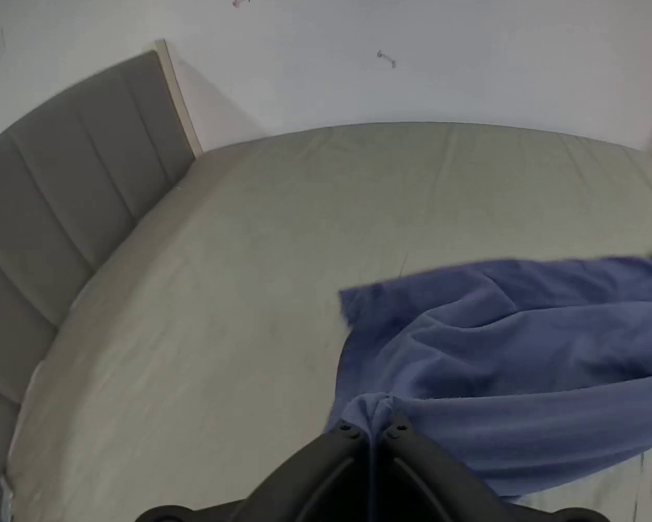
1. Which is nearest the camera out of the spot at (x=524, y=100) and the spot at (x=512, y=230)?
The spot at (x=512, y=230)
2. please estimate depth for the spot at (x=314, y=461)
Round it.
3 inches
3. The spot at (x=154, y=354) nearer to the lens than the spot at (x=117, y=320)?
Yes
